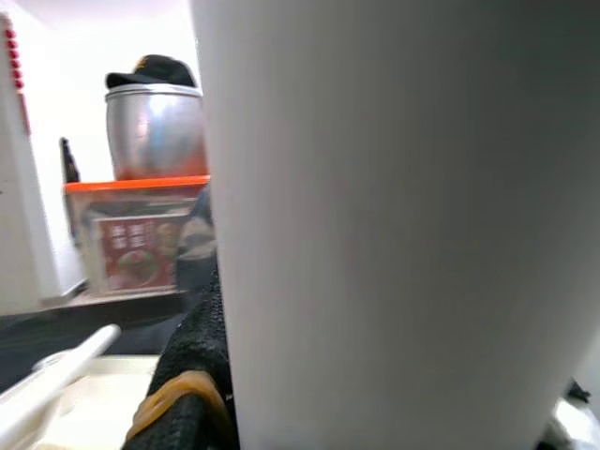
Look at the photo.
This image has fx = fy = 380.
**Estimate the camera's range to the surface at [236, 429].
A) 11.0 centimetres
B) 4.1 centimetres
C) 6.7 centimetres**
C)

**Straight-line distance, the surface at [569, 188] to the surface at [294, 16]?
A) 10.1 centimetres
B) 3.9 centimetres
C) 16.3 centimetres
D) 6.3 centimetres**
B)

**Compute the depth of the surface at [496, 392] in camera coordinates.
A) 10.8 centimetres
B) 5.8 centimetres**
B)

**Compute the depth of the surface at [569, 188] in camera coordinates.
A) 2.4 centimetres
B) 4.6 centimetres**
B)

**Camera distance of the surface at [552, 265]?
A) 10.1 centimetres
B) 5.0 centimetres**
B)

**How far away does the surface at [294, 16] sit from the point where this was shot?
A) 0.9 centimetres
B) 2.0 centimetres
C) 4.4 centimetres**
C)

